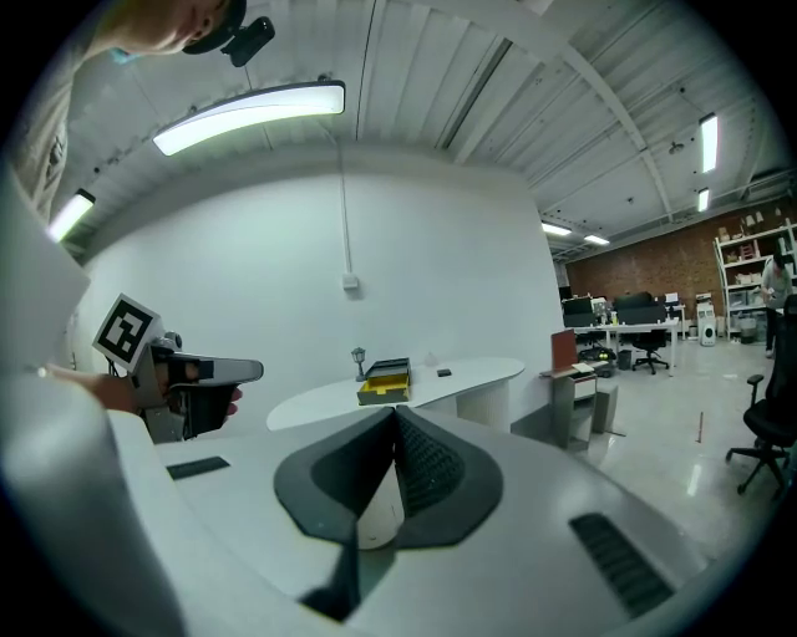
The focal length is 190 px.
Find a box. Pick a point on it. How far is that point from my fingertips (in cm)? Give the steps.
Where the fingertips would meet: pixel (388, 404), depth: about 10.7 cm
Box: pixel (389, 378), depth: about 83.8 cm
Forward = object depth - fingertip depth = 83.8 - 10.7 = 73.1 cm
Right of the fingertips: about -4.5 cm
Down from the fingertips: about 23.6 cm
Total distance = sqrt(forward^2 + right^2 + down^2) = sqrt(73.1^2 + (-4.5)^2 + 23.6^2) = 76.9 cm
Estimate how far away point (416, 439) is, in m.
0.08
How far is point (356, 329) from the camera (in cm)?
111.3
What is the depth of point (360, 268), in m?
1.15
